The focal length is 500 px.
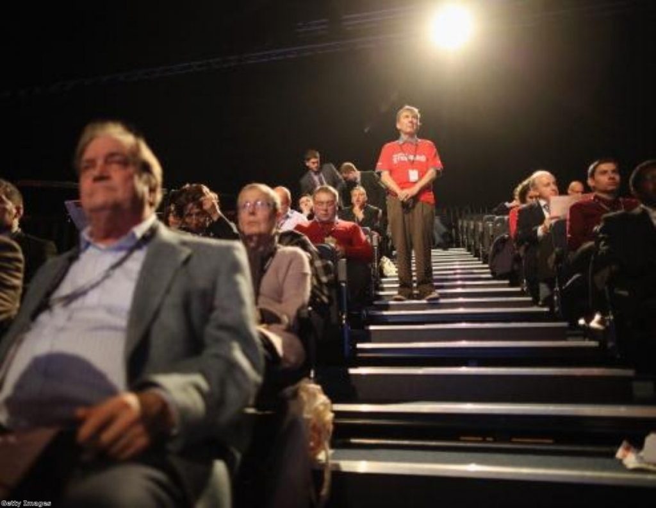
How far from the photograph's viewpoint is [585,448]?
226 centimetres

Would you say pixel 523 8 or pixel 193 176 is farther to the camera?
pixel 193 176

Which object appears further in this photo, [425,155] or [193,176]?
[193,176]

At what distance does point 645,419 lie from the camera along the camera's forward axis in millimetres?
2252

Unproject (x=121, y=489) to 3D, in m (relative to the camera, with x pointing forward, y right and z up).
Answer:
(0.94, -0.38, -0.44)

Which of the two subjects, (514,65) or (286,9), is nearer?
(286,9)

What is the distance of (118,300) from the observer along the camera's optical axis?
4.17 ft

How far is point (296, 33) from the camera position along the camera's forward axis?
8.21m

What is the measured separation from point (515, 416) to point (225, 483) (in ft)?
5.58

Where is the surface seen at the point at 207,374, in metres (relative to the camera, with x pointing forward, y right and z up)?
(1.09, -0.26, -0.26)

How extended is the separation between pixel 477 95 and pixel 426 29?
3335mm

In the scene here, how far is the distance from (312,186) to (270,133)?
3789mm

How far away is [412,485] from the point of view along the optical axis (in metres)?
2.04

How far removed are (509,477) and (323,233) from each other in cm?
269

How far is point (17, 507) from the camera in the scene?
3.58ft

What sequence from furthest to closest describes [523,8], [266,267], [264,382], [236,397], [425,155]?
1. [523,8]
2. [425,155]
3. [266,267]
4. [264,382]
5. [236,397]

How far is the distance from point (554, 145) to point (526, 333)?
888 centimetres

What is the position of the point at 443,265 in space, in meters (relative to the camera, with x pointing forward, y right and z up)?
(6.91, 1.59, -0.16)

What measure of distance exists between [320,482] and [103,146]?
153 centimetres

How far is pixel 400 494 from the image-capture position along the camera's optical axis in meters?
2.04

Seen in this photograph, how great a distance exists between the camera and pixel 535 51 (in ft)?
30.4

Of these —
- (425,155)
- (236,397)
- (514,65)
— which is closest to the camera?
(236,397)

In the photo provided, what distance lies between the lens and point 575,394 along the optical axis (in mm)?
2643
